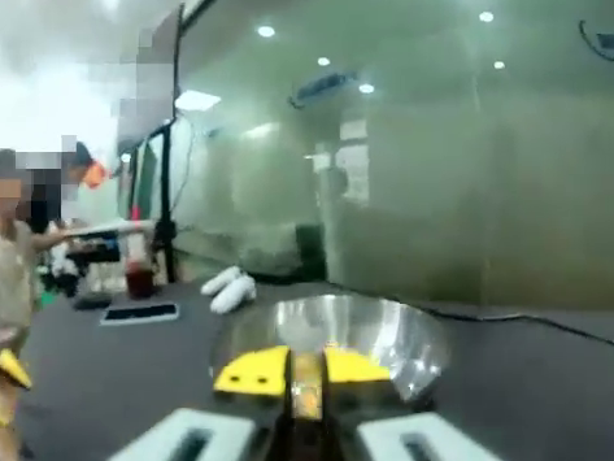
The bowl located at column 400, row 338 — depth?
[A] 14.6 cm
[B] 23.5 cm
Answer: [B]
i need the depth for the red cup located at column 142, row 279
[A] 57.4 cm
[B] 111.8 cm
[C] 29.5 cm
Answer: [A]
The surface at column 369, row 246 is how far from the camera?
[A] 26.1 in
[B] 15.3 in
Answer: [A]
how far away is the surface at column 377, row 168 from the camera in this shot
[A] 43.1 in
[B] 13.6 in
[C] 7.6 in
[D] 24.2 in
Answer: [D]
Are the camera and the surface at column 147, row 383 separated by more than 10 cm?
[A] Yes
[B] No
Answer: [A]
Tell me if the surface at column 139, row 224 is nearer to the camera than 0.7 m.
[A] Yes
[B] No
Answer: [A]
